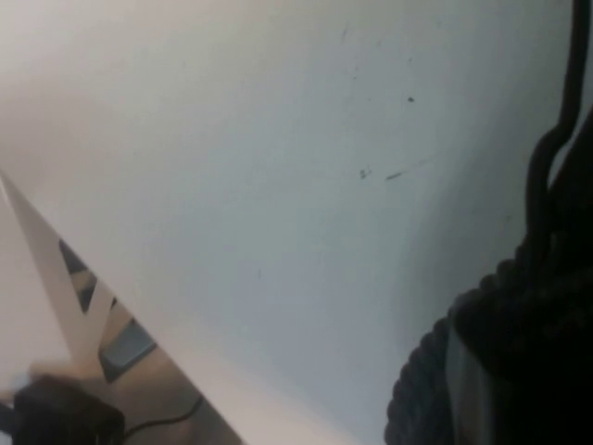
<question>Determine whether the spot at pixel (24,142) is positioned at a distance of less than 30in from the camera. Reply YES or NO.</question>
<answer>YES</answer>
<question>For this image, determine the depth of the spot at pixel (404,22). I need it in inches. A rough figure will do. Digits only.</question>
<answer>7</answer>
<question>Quick one: depth of the spot at pixel (441,285)? I need it in inches. A rough figure will do. Digits only.</question>
<answer>8</answer>
